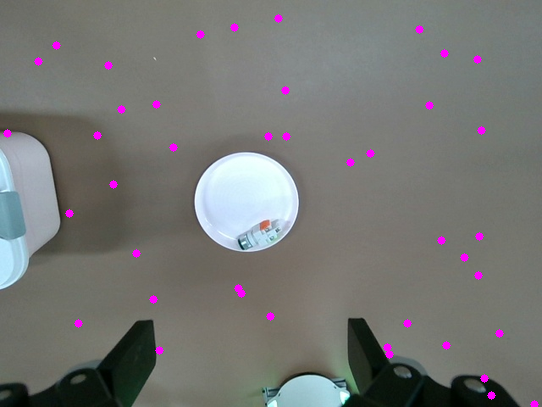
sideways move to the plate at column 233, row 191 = Left 5.6 cm.
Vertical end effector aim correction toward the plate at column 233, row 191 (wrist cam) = Up.
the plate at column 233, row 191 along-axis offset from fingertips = 43.4 cm.
